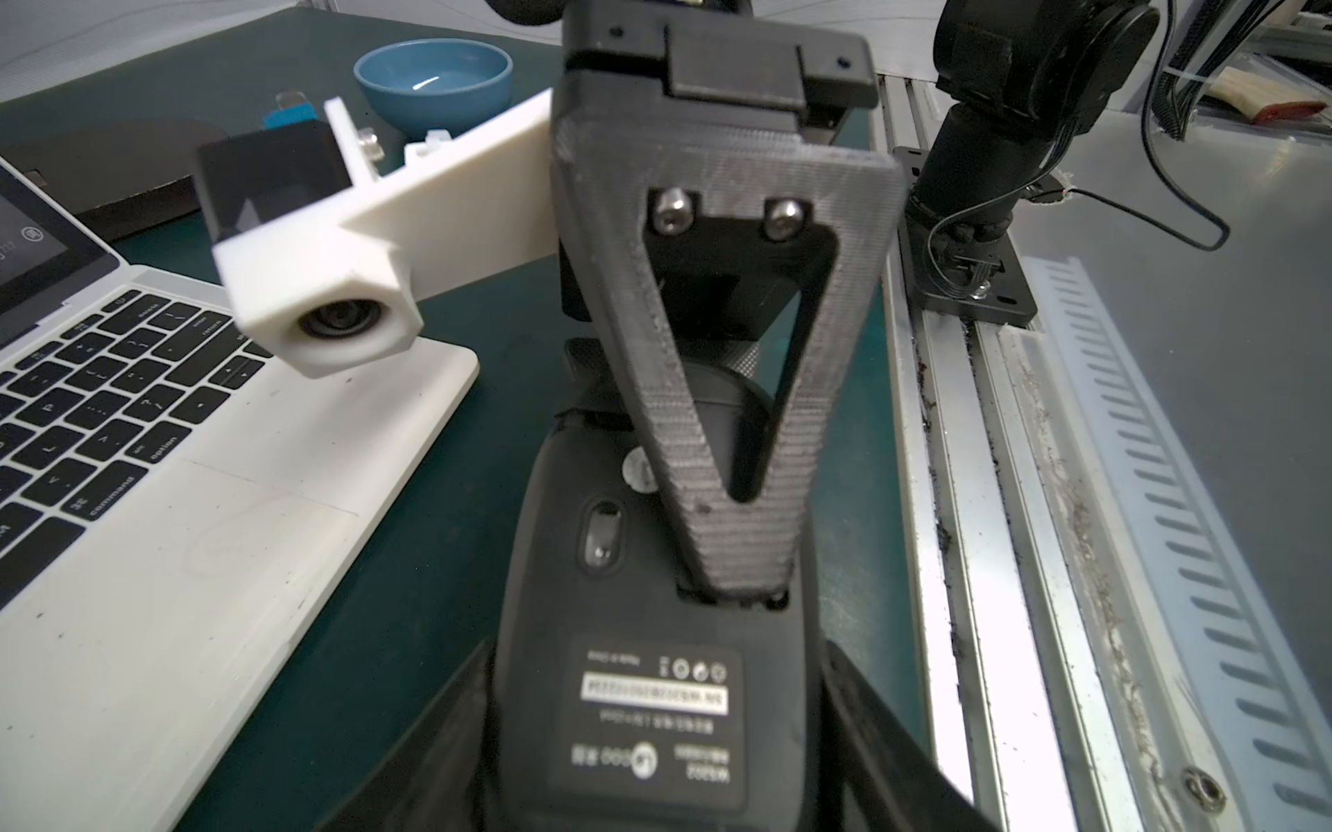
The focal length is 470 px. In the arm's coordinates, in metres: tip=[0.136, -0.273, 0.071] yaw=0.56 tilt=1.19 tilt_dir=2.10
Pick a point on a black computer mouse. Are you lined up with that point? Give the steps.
Black computer mouse: at (647, 548)
Going straight down, the gripper lands at: (659, 667)
Gap right in the picture ≈ -0.004 m
Gap up in the picture ≈ 0.011 m
Picture right, in the arm's axes = (cos(yaw), sin(yaw)) = (cos(0.56), sin(0.56)) = (0.847, 0.531)
Picture up, in the arm's axes = (-sin(yaw), cos(yaw)) = (-0.531, 0.847)
Move = gap right · picture right + gap up · picture up = -0.004 · (0.847, 0.531) + 0.011 · (-0.531, 0.847) = (-0.009, 0.007) m
Target = tip + move = (0.136, -0.273) + (-0.009, 0.007) = (0.127, -0.266) m
Distance to move = √((-0.009)² + 0.007²) = 0.011 m
Lined up (within 0.02 m)? 0.011 < 0.02, so yes
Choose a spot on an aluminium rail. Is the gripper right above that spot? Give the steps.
Aluminium rail: at (1009, 503)
Going straight down, the gripper lands at: (659, 667)
Gap right in the picture ≈ 0.157 m
Gap up in the picture ≈ 0.077 m
Picture right, in the arm's axes = (cos(yaw), sin(yaw)) = (cos(0.56), sin(0.56)) = (0.847, 0.531)
Picture up, in the arm's axes = (-sin(yaw), cos(yaw)) = (-0.531, 0.847)
Move = gap right · picture right + gap up · picture up = 0.157 · (0.847, 0.531) + 0.077 · (-0.531, 0.847) = (0.092, 0.149) m
Target = tip + move = (0.136, -0.273) + (0.092, 0.149) = (0.228, -0.124) m
Distance to move = √(0.092² + 0.149²) = 0.175 m
Lined up (within 0.02 m)? 0.175 ≥ 0.02, so no
